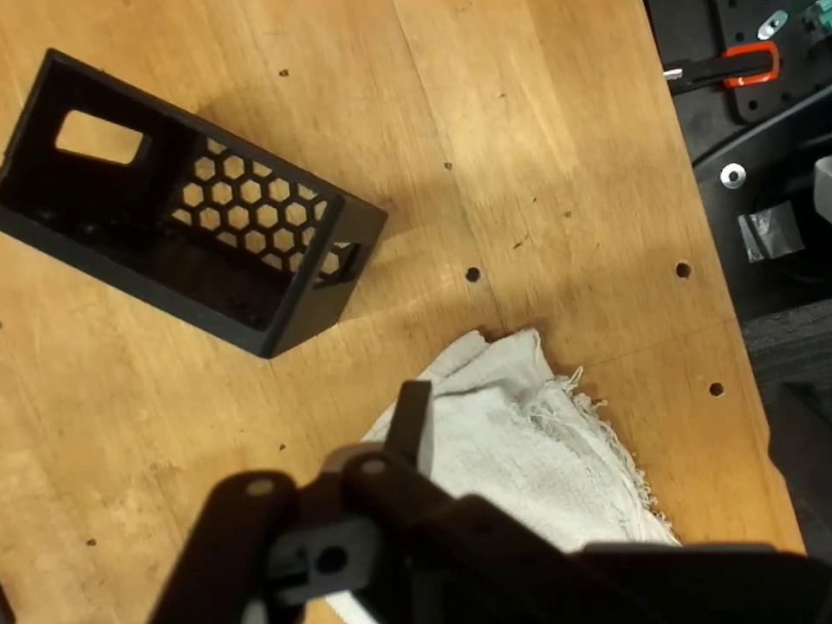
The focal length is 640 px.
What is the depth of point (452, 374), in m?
0.401
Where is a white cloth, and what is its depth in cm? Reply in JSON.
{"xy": [529, 453], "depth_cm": 40.0}
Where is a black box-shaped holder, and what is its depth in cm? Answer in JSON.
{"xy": [202, 224], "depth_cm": 40.1}
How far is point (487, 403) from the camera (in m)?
0.387
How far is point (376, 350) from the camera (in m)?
0.411
